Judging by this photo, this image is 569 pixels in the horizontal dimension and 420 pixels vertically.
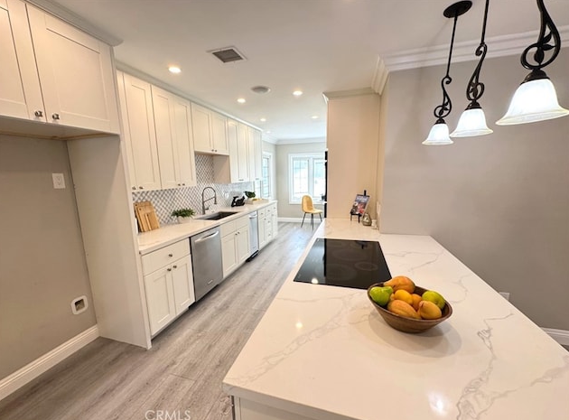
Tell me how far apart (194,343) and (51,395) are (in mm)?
958

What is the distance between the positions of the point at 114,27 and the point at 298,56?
1329 millimetres

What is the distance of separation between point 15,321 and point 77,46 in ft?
6.42

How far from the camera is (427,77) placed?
1.96 metres

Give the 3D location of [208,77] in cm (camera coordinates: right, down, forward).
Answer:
(-77, -134, 232)

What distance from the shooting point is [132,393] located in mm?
1625

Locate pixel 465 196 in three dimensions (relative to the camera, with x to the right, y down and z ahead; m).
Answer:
(1.56, -0.12, 2.00)

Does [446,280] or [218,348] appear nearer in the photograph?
[446,280]

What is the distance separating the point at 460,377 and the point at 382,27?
1967mm

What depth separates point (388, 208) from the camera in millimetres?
2181

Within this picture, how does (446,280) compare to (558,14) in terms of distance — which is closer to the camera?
(446,280)

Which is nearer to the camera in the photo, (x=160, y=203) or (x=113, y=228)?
(x=113, y=228)

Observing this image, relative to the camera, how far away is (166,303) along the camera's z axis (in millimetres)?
2195

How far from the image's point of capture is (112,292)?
6.73 feet

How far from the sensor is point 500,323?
0.92 m

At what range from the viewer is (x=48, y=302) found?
184 centimetres

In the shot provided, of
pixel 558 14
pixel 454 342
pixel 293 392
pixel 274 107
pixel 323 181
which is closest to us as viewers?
pixel 293 392

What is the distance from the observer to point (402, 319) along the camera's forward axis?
811mm

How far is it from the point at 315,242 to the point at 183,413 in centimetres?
147

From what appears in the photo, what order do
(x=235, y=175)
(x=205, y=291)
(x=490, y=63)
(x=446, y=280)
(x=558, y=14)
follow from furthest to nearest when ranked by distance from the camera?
(x=235, y=175)
(x=205, y=291)
(x=490, y=63)
(x=558, y=14)
(x=446, y=280)

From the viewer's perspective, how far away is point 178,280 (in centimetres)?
233

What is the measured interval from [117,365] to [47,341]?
1.91 ft

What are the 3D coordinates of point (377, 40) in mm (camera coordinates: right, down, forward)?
(701, -1274, 1730)
